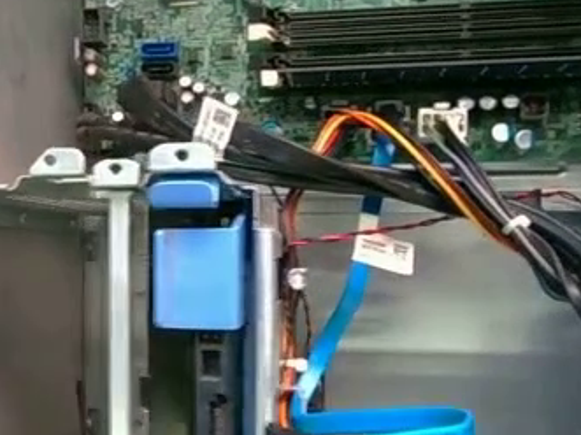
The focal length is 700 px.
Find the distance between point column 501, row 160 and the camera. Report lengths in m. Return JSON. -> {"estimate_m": 0.317}
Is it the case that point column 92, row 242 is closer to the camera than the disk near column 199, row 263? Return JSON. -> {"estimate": false}
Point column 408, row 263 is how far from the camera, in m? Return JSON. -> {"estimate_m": 0.277}
